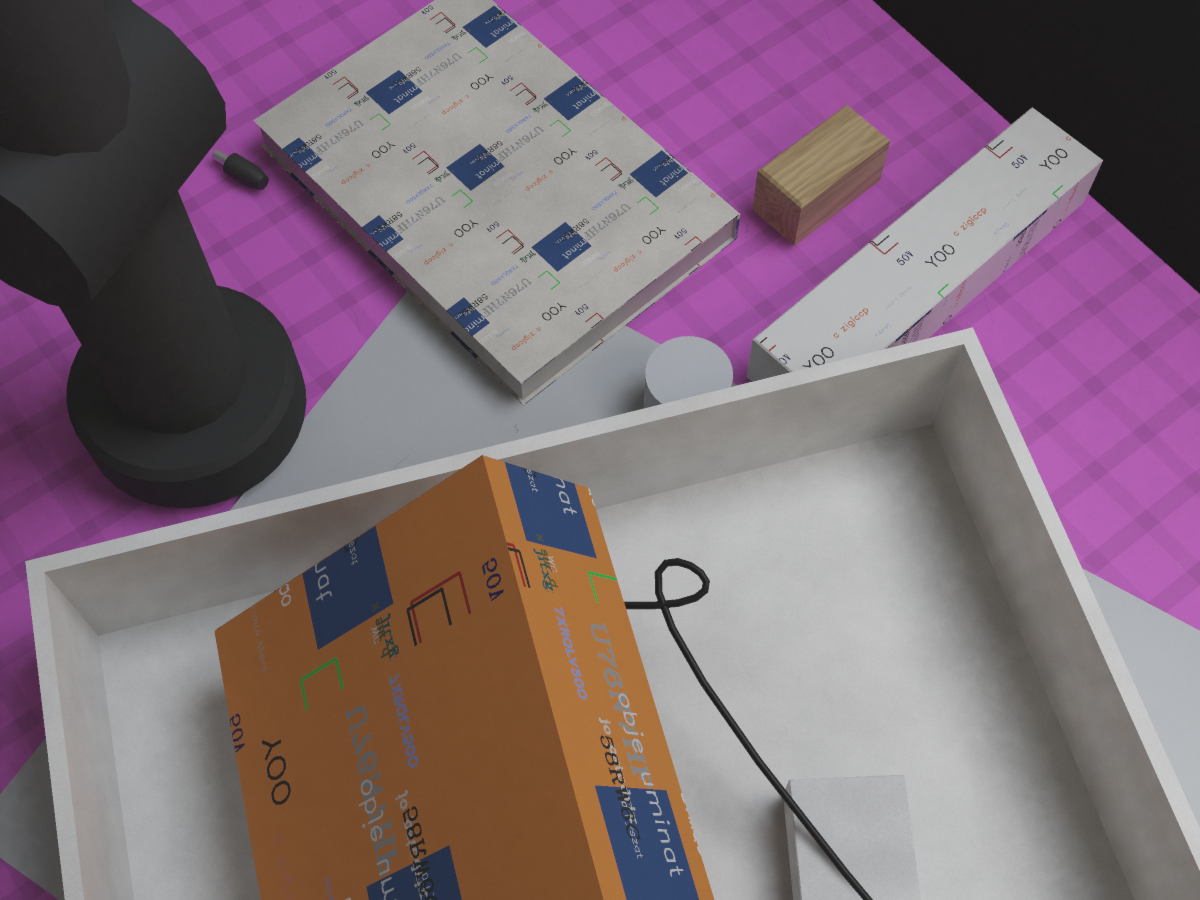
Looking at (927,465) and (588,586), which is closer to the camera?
(588,586)

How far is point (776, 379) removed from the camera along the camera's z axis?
0.647 metres

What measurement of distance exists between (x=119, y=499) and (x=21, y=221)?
223 millimetres

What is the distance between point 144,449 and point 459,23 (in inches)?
11.25

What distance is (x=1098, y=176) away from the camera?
98.0cm

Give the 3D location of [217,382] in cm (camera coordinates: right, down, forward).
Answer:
(-16.5, -2.9, 66.7)

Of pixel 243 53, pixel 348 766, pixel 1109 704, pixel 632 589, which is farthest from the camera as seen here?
pixel 243 53

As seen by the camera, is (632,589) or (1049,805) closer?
(1049,805)

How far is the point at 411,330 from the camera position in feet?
2.448

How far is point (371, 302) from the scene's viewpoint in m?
0.755

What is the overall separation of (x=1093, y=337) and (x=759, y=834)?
0.294 meters

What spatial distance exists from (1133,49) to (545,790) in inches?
24.01

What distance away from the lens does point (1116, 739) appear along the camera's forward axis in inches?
23.54

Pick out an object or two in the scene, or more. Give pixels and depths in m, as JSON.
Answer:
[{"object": "plug", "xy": [242, 170], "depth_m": 0.777}]

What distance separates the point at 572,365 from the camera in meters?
0.736

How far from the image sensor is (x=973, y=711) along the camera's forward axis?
25.79 inches

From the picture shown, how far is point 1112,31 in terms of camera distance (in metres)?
0.896

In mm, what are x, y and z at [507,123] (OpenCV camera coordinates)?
(-46, -164, 776)
